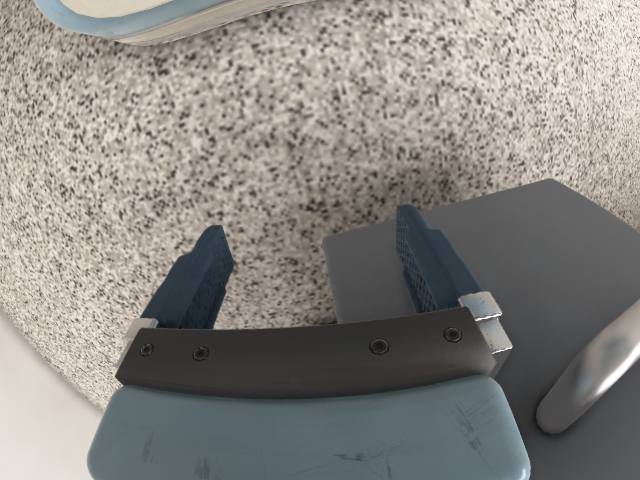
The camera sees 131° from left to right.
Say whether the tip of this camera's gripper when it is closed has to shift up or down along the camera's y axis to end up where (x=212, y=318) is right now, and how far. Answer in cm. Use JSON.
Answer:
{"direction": "down", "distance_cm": 3.8}

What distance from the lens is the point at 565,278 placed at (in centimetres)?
12.3

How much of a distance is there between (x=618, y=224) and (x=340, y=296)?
0.790 ft

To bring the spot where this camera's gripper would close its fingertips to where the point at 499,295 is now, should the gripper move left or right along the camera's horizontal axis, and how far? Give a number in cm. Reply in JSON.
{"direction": "right", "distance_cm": 10.6}

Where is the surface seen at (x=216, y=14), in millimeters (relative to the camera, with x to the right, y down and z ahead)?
(-86, -188, 169)

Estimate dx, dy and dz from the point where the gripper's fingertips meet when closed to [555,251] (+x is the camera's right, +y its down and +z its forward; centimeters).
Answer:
(16.5, 1.0, -1.1)

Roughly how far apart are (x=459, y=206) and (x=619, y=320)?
18.1 centimetres

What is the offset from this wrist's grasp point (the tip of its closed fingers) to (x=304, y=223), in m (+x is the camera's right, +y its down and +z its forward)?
(-0.013, -0.018, 0.187)

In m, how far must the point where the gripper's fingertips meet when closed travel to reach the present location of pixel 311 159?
0.172

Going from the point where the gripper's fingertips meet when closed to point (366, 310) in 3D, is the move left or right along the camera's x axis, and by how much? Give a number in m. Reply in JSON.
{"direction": "right", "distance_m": 0.032}

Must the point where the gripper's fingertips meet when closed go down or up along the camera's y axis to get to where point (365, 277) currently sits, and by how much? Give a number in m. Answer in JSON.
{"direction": "down", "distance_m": 0.026}

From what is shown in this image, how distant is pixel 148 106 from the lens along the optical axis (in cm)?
24.6

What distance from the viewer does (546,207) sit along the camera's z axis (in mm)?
185

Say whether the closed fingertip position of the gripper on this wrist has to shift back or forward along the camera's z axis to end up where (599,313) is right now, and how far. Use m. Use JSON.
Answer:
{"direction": "back", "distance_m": 0.059}

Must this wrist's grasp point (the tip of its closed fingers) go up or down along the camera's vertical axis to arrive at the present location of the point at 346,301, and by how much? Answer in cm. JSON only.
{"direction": "down", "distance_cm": 3.9}

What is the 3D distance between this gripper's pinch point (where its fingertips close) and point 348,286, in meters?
0.044

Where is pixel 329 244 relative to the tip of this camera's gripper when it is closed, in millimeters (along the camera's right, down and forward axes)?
(13, 5, 68)

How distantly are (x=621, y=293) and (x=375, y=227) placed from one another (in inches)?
7.59

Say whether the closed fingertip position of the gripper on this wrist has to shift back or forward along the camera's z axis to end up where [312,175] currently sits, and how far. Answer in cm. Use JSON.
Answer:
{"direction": "forward", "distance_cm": 15.8}

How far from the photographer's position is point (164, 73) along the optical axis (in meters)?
0.231
